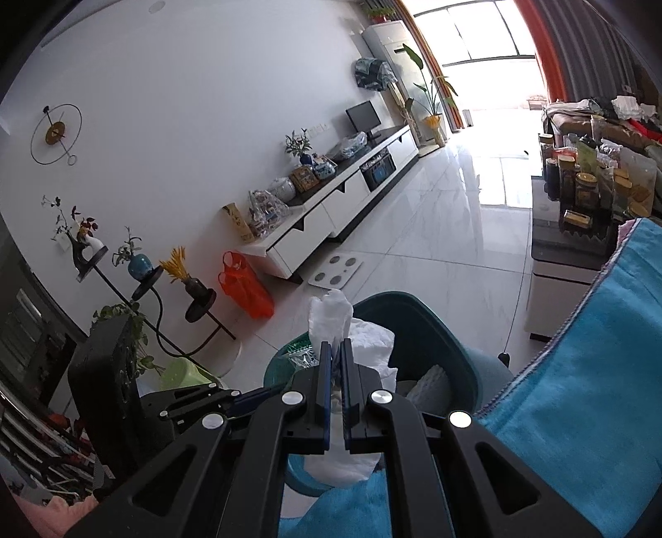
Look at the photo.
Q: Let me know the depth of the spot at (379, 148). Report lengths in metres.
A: 1.849 metres.
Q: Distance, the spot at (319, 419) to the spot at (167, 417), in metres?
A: 0.128 metres.
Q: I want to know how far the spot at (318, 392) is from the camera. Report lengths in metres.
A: 0.089 metres.
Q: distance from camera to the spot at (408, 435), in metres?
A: 0.062 metres.
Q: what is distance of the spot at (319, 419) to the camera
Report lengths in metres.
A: 0.077 metres.
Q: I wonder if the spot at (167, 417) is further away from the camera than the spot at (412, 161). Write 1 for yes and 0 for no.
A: 0
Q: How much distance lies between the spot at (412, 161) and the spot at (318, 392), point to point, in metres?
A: 2.635 metres.
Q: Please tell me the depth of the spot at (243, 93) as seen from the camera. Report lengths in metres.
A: 1.321 metres.
